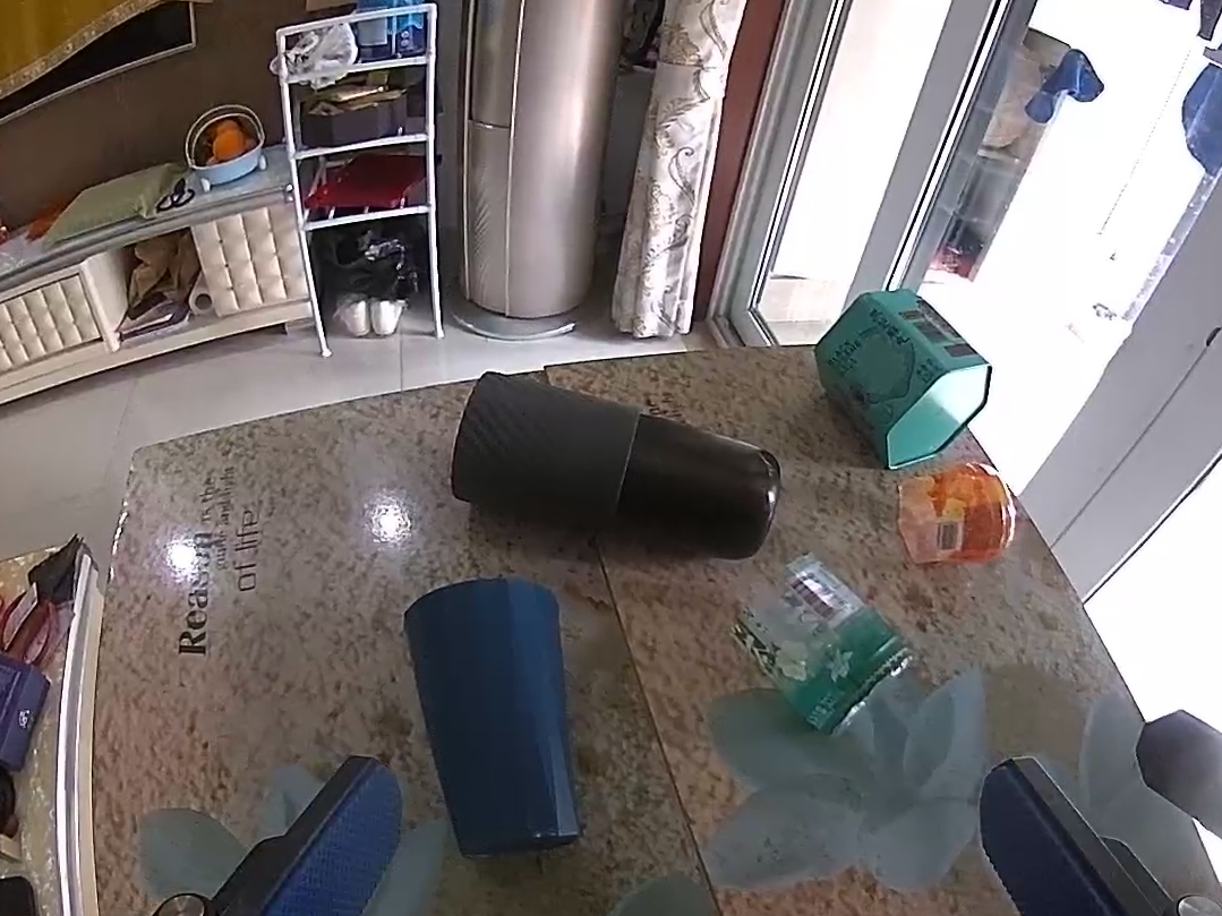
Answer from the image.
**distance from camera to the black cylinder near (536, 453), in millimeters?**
The camera is 395 mm from the black cylinder near (536, 453).

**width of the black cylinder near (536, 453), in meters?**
About 0.076 m, judging by the image.

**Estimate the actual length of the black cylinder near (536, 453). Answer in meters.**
close to 0.198 m

